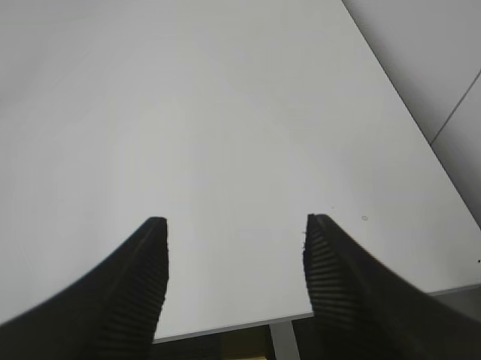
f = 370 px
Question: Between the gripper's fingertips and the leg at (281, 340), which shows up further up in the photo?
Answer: the gripper's fingertips

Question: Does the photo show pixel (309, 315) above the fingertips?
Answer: no

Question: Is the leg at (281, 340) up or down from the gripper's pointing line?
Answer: down

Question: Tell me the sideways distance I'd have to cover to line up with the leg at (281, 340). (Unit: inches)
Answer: right by 1.9

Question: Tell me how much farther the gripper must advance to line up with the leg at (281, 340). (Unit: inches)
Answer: 7.1

